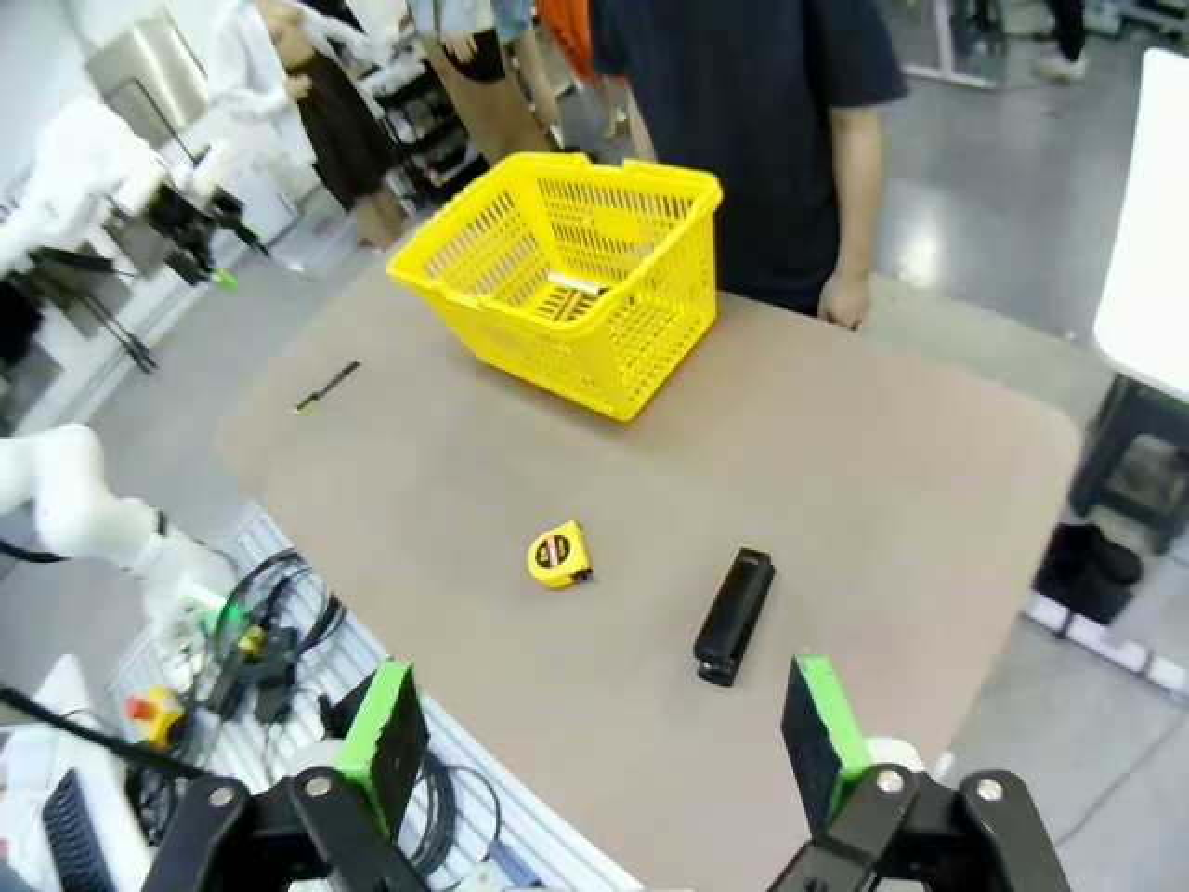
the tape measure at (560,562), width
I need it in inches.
2.3 in wide.

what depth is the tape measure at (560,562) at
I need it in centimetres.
About 65.9 cm from the camera.

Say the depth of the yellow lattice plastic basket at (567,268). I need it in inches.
It's roughly 37.3 in from the lens.

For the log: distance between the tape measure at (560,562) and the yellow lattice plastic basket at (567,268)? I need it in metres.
0.475 m

